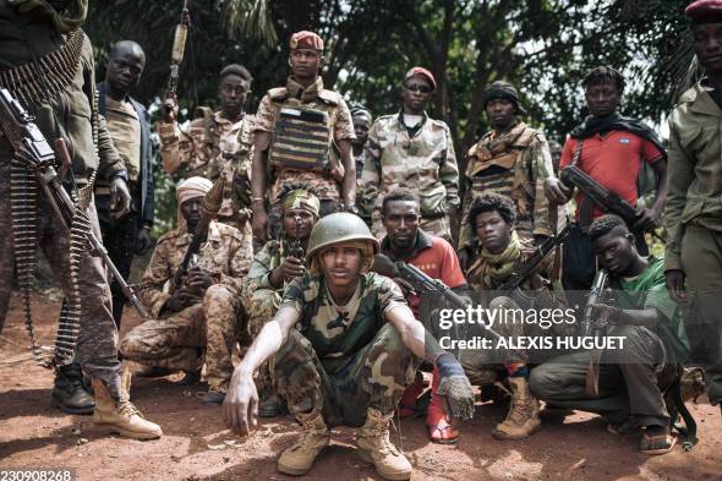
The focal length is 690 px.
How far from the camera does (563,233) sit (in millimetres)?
4965

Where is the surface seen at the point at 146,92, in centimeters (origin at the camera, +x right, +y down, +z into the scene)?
(-340, -234, 1087)

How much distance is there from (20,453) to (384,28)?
10287 mm

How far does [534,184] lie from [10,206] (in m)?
3.97

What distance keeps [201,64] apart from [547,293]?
7888mm

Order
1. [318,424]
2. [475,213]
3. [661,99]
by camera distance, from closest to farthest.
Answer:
[318,424]
[475,213]
[661,99]

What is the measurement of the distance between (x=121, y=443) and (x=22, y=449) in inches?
20.2

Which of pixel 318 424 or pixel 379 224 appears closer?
pixel 318 424

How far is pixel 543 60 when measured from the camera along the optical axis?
42.0ft

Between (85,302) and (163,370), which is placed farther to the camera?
(163,370)

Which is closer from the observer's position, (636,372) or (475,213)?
(636,372)

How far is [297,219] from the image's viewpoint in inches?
178

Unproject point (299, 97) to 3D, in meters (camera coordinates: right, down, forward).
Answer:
(-0.46, -1.07, 5.11)

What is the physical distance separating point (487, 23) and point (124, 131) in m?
9.12

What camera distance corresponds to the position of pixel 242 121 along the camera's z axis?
6.37m

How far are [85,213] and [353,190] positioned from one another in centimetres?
209

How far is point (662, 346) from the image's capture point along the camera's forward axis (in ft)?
13.5

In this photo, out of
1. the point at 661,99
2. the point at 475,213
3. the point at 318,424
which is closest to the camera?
the point at 318,424

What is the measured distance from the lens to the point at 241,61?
10956mm

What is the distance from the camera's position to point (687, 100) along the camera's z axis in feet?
12.6

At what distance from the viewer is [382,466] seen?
3419mm

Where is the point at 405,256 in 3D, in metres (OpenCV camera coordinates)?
(0.30, 0.11, 4.68)

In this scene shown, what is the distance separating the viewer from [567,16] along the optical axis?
12.1 m
